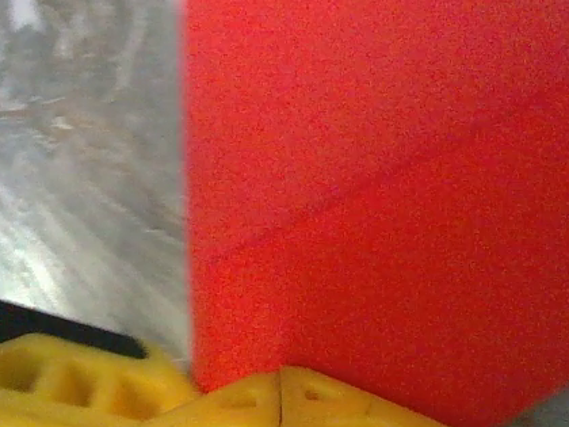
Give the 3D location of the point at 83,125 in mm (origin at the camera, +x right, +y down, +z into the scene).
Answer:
(-54, -24, 139)

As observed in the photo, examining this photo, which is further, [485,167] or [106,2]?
[106,2]

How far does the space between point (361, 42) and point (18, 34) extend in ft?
0.425

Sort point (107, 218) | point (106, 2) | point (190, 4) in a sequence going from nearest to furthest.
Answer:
point (190, 4) → point (106, 2) → point (107, 218)

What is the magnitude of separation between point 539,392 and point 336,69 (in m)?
0.049

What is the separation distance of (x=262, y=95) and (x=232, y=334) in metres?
0.047

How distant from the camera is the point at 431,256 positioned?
0.068m

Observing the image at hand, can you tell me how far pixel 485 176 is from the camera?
0.200 feet

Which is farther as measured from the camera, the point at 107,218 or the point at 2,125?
the point at 2,125

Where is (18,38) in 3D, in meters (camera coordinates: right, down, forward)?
(-0.081, -0.053, 0.157)

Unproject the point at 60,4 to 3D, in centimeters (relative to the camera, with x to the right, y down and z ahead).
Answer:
(-5.8, -5.4, 13.4)

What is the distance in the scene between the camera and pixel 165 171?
116 millimetres

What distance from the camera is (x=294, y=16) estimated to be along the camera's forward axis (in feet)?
0.253

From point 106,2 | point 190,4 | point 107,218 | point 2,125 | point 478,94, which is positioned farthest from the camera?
point 2,125

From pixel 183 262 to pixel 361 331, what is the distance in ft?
0.174

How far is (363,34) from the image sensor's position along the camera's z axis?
6.9 centimetres

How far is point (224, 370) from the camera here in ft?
0.363

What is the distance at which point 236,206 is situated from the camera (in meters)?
0.095

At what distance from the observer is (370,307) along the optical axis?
0.254 ft

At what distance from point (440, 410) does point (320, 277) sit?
2.5 centimetres

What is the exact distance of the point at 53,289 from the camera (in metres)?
0.184

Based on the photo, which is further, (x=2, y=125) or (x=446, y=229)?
(x=2, y=125)
